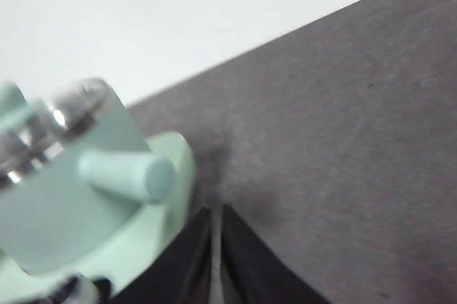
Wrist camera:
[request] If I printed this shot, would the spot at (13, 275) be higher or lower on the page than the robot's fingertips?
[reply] Lower
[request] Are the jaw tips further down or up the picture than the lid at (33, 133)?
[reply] Down
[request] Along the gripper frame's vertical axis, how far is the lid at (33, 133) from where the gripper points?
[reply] Down: 45 millimeters
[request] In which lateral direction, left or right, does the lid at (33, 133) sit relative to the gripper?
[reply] Left
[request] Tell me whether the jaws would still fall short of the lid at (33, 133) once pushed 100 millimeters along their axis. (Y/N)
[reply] Y
